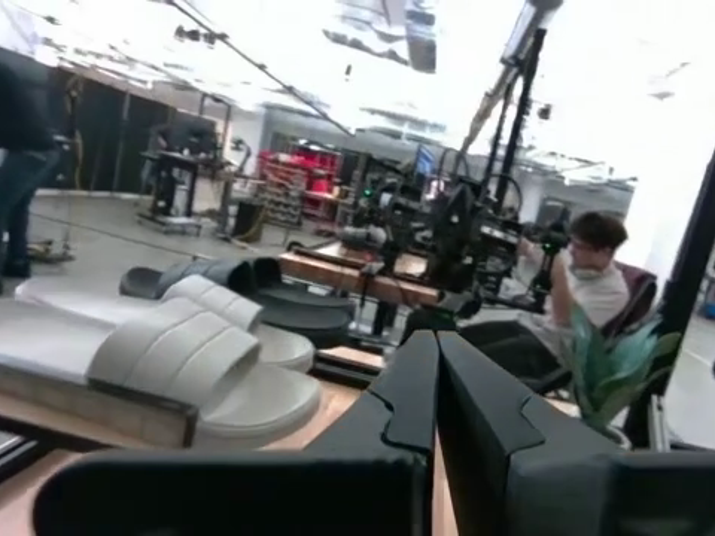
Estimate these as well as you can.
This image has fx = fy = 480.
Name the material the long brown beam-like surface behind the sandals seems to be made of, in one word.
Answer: Wood
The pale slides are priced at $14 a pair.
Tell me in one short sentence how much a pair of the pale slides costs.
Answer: A pair of the pale slides costs $14.
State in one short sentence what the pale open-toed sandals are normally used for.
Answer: They are worn on the feet as casual slip-on footwear.
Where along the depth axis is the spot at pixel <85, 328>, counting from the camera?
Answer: about 1.3 feet
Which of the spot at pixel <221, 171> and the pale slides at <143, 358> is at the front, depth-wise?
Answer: the pale slides at <143, 358>
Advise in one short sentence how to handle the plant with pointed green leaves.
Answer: Hold it by its pot and avoid squeezing or bending the leaves.
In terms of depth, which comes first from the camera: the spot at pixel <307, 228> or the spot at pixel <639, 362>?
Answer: the spot at pixel <639, 362>
